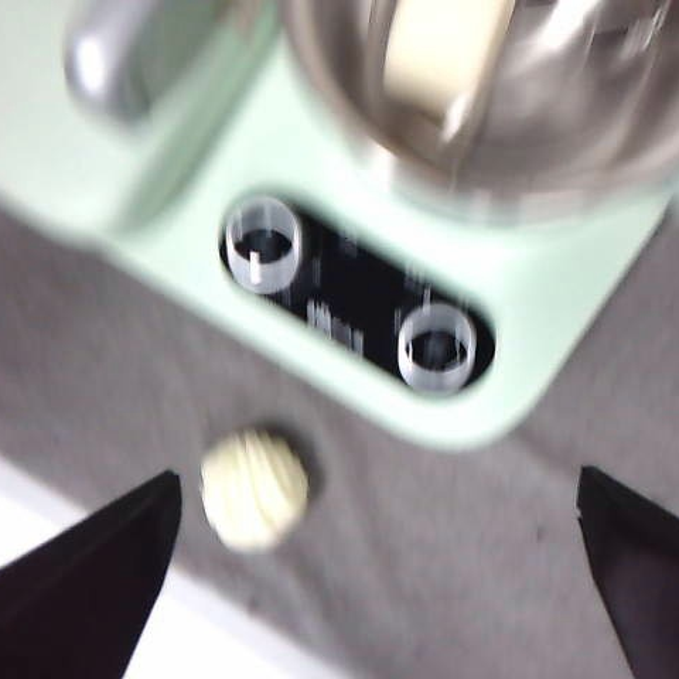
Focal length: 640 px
How much is the width of the ridged bun located at x=256, y=488? (Unit: cm)
5.7
Now determine: the smooth cream bun located at x=442, y=43 or the ridged bun located at x=256, y=488, which is farther from the camera?
ridged bun
